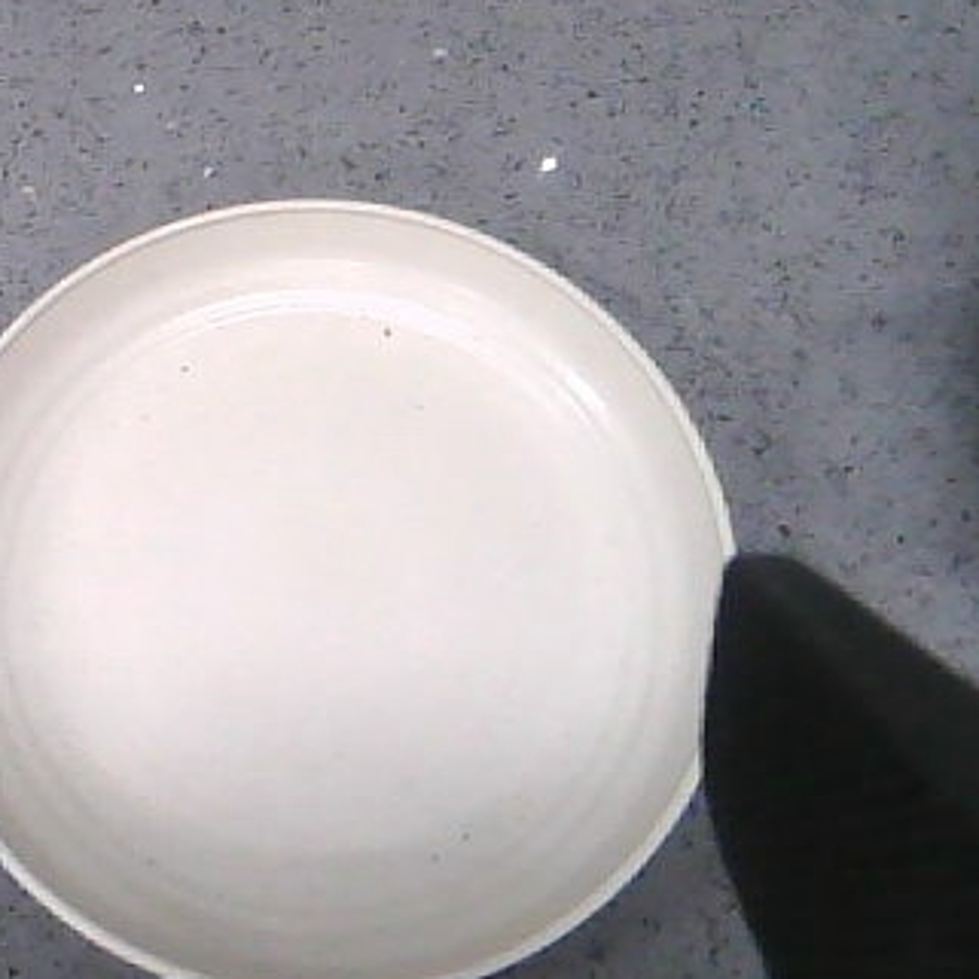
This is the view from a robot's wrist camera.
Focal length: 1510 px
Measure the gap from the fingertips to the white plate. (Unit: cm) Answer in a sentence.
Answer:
I'd put it at 25.8 centimeters.
